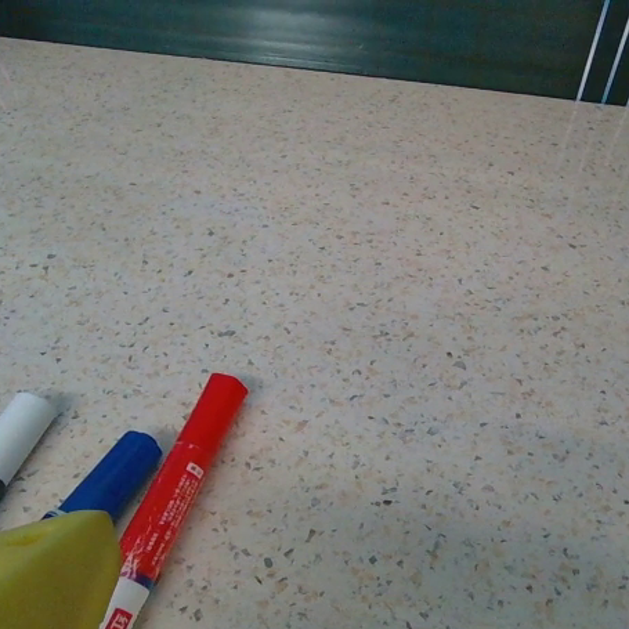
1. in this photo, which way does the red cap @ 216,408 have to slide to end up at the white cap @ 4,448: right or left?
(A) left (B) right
(A)
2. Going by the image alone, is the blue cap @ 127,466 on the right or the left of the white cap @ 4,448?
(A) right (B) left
(A)
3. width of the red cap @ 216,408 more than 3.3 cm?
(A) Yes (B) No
(B)
